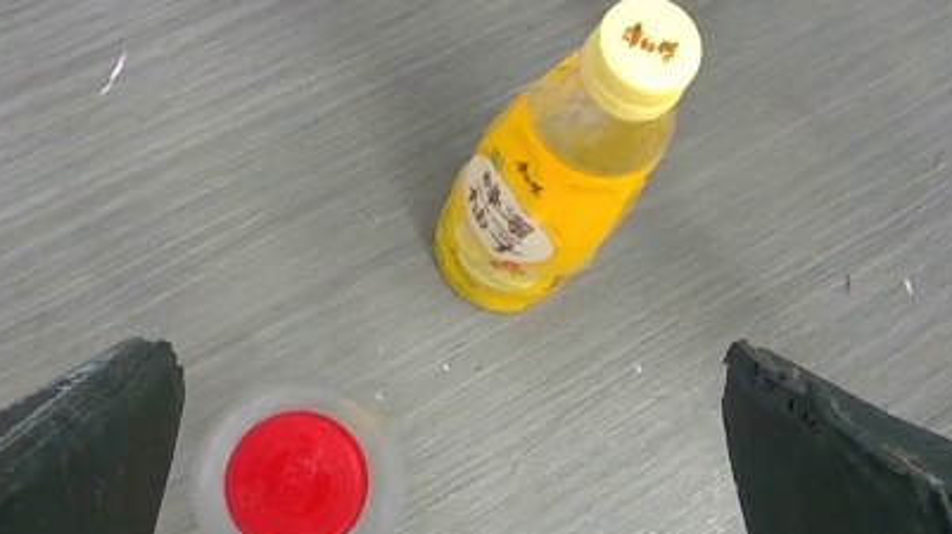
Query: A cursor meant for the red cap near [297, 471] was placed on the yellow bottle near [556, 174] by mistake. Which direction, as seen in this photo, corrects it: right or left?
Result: Left.
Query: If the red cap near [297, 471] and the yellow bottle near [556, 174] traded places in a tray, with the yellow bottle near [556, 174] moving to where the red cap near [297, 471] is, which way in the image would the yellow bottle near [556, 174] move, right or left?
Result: Left.
